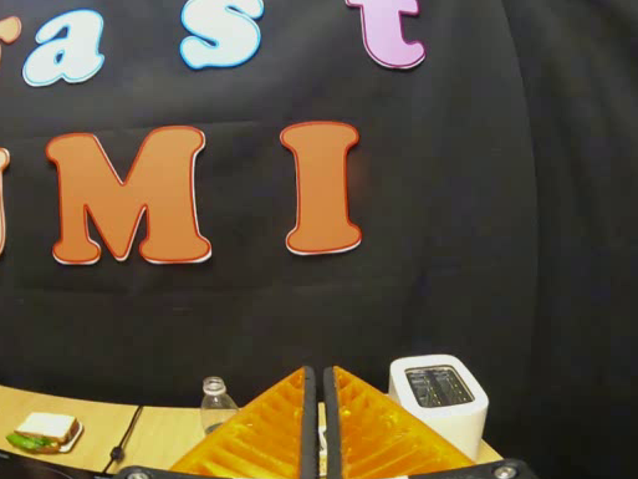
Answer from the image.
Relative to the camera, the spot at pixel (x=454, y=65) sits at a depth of 872 millimetres.
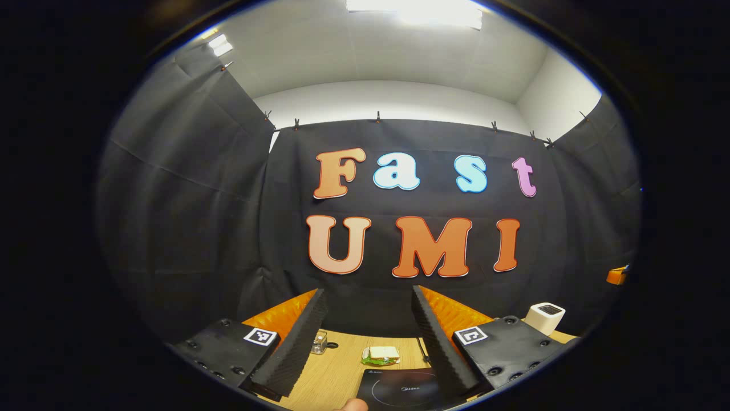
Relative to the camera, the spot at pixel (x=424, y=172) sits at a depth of 918 millimetres.
